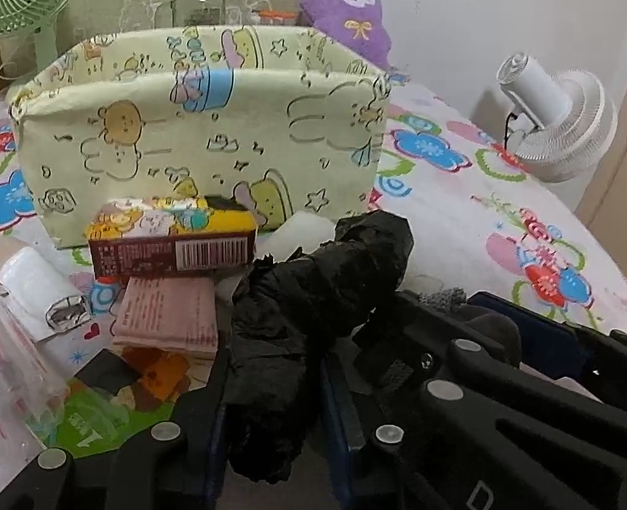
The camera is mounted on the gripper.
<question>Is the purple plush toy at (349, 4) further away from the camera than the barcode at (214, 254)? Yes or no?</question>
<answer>Yes.</answer>
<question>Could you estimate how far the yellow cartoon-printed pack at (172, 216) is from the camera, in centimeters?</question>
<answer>Around 15.7 centimeters.</answer>
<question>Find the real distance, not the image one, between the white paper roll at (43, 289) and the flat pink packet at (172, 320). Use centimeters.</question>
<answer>That's roughly 8.1 centimeters.</answer>
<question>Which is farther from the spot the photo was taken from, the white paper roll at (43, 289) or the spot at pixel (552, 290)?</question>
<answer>the spot at pixel (552, 290)</answer>
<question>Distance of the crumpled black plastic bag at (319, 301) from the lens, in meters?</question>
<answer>Maybe 0.119 meters.</answer>
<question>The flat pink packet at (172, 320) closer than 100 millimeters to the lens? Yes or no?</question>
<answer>No.</answer>
